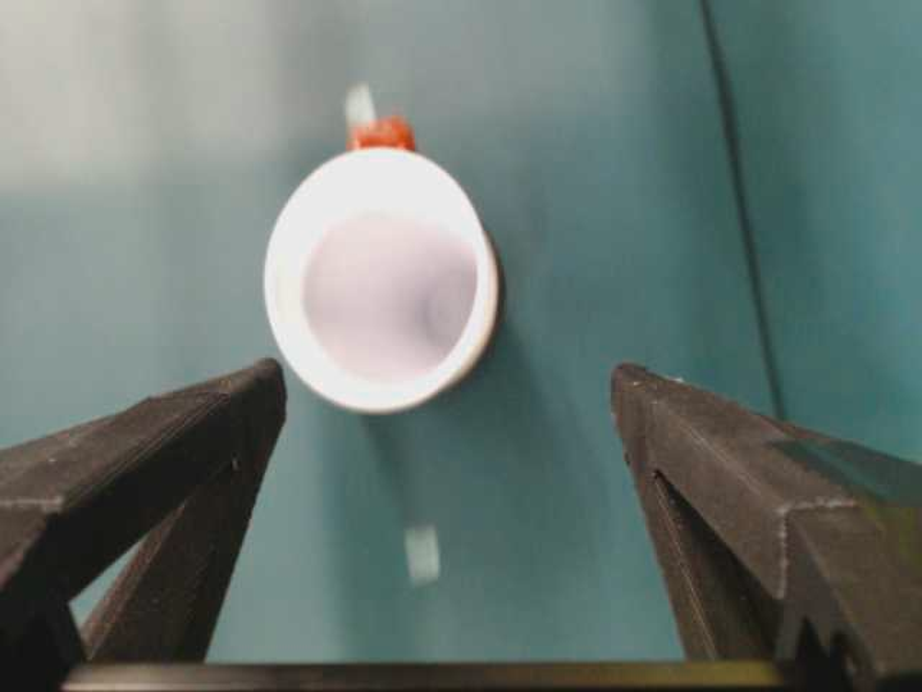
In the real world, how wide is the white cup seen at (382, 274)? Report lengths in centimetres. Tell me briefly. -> To fit around the white cup seen at (382, 274), the fingers should spread 7.7 centimetres.
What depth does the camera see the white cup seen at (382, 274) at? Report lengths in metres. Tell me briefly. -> The white cup seen at (382, 274) sits 0.344 metres from the camera.
